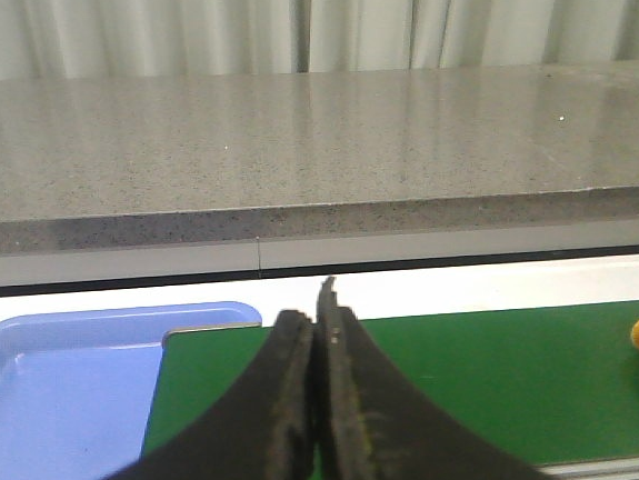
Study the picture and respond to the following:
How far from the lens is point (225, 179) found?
25.79 inches

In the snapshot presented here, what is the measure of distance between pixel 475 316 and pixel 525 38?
3.069 ft

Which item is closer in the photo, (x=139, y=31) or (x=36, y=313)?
(x=36, y=313)

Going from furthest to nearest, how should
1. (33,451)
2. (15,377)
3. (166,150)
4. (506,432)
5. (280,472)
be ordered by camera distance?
(166,150)
(15,377)
(33,451)
(506,432)
(280,472)

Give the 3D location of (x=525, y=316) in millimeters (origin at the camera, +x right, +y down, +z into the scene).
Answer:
(170, 63, 458)

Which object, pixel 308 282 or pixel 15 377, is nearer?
pixel 15 377

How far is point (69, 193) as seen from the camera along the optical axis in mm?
620

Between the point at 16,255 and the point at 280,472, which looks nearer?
the point at 280,472

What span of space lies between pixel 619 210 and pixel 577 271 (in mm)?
84

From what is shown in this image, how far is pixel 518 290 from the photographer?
1.966 ft

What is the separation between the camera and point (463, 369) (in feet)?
1.34

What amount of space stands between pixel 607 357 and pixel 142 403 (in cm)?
37.2

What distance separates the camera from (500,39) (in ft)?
3.91

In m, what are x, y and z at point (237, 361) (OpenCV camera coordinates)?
(-0.063, 0.092, 0.419)

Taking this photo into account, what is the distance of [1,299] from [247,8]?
0.75 m

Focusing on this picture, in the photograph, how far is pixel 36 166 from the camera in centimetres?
69.6

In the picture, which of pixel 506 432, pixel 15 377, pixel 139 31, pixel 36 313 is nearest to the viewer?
pixel 506 432

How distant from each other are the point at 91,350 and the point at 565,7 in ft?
3.85

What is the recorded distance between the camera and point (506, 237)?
636 millimetres

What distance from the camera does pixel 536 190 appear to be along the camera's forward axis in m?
0.61

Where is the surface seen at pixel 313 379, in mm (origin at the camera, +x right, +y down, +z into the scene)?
(-1, 27, 108)

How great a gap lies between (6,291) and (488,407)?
20.63 inches

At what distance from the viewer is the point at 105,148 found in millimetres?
751
